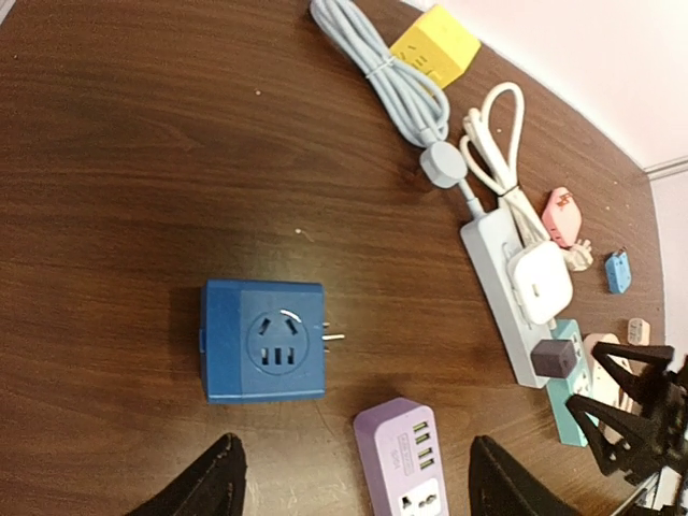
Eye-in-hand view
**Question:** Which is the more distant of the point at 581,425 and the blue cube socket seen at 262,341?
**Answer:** point at 581,425

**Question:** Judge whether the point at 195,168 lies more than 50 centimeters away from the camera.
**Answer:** no

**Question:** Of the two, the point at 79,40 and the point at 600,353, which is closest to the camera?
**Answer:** point at 79,40

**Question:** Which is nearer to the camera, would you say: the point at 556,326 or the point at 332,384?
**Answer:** point at 332,384

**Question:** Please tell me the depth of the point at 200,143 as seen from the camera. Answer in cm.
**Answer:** 21.9

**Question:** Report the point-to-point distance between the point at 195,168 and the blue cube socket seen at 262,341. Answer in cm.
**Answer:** 12.8

